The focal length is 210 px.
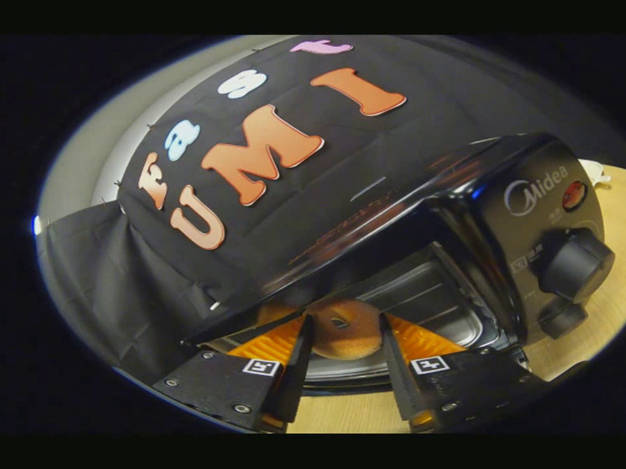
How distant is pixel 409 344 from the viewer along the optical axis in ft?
0.290

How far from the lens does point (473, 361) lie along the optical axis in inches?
2.00

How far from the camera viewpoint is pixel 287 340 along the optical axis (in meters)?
0.110

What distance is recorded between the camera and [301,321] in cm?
13.5

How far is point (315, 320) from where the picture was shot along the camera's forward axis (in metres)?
0.136

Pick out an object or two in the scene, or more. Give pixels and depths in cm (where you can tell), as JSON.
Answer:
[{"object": "round brown doughnut-shaped food", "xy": [343, 337], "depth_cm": 12.1}, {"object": "pale wooden bench", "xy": [624, 260]}, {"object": "black toaster oven", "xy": [510, 215]}]

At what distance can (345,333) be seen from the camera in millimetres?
122

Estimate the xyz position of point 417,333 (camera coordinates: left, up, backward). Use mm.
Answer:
(-57, -66, -97)

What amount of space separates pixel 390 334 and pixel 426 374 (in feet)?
0.153

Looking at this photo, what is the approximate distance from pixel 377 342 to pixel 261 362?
77 millimetres

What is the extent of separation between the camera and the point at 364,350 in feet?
0.371

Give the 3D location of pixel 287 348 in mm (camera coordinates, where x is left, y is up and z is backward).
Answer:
(17, -73, -101)

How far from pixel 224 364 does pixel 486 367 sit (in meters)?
0.112

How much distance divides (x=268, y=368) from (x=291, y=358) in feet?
0.075

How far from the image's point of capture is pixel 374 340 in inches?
4.50
